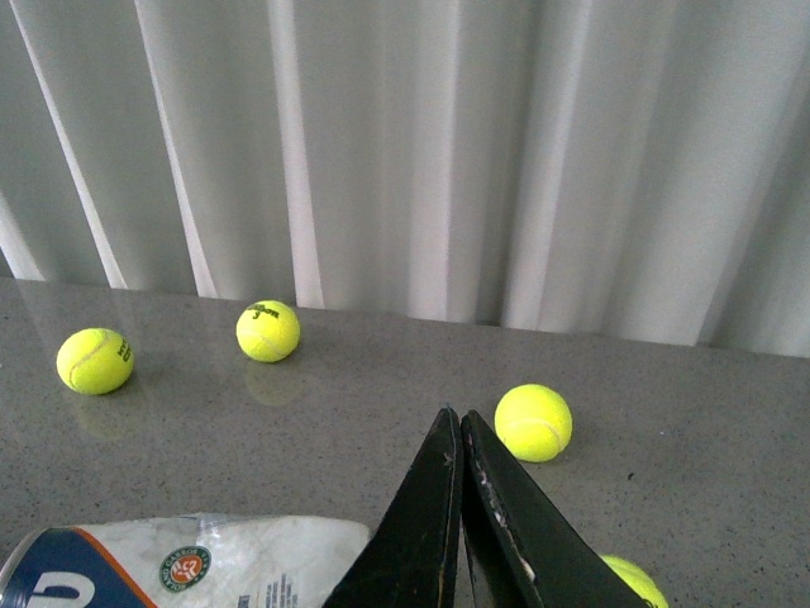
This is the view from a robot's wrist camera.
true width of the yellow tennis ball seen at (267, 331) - 7 centimeters
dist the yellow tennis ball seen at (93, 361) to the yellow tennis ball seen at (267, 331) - 17 centimeters
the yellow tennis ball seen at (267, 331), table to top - 7 centimeters
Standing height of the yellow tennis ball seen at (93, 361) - 6 centimeters
